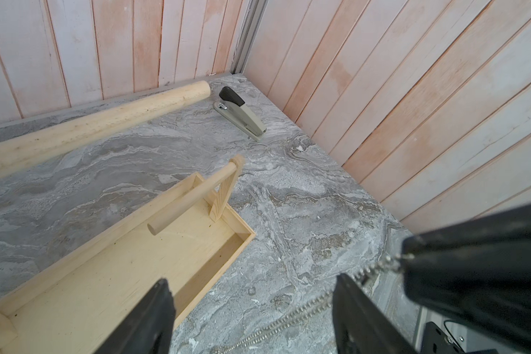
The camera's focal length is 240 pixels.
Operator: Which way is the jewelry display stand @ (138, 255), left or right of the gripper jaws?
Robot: left
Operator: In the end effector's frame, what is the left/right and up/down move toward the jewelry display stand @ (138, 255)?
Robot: left: 6.5 in; down: 7.8 in
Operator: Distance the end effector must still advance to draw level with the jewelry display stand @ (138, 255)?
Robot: 7.2 in
